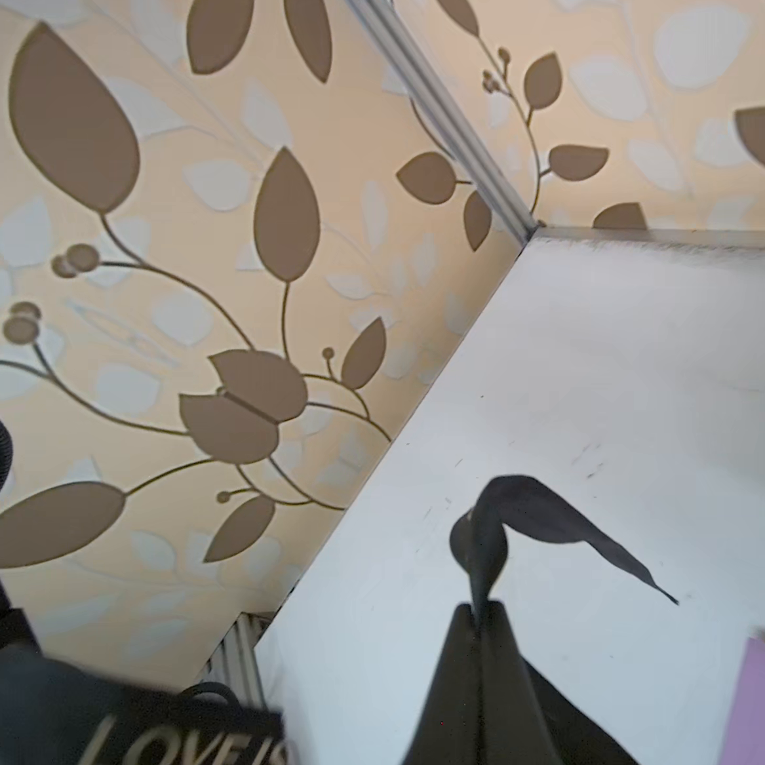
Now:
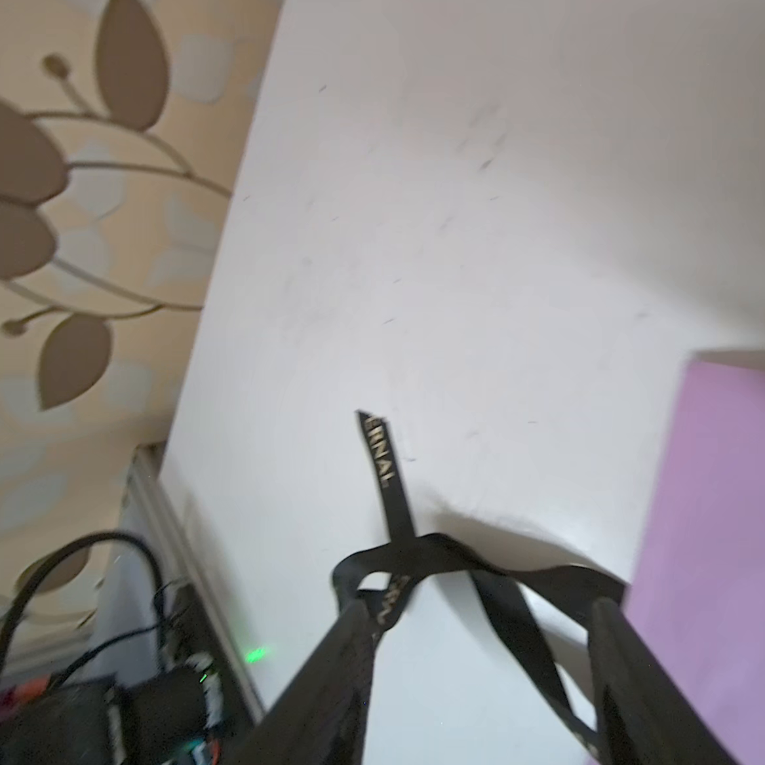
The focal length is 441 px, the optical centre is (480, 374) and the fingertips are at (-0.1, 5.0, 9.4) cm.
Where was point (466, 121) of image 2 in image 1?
[579, 446]
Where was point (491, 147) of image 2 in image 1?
[595, 466]
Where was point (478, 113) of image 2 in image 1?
[588, 445]
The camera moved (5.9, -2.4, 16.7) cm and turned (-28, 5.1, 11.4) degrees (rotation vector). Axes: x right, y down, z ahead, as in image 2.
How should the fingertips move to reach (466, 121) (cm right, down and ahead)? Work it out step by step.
In image 1: (579, 446)
Lens distortion: small, but non-square pixels can throw off triangulation
Depth by eye ≈ 26.8 cm
Right of the camera ≈ -0.9 cm
Down from the camera ≈ -14.4 cm
Offset = (right, down, depth) - fingertips = (-0.9, -14.4, 26.8) - (-0.1, 5.0, 9.4) = (-0.8, -19.4, 17.4) cm
Between the fingers? no
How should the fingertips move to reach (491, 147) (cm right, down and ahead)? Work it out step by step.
In image 1: (595, 466)
Lens distortion: small, but non-square pixels can throw off triangulation
Depth by eye ≈ 25.5 cm
Right of the camera ≈ 0.6 cm
Down from the camera ≈ -12.3 cm
Offset = (right, down, depth) - fingertips = (0.6, -12.3, 25.5) - (-0.1, 5.0, 9.4) = (0.7, -17.3, 16.1) cm
Between the fingers? no
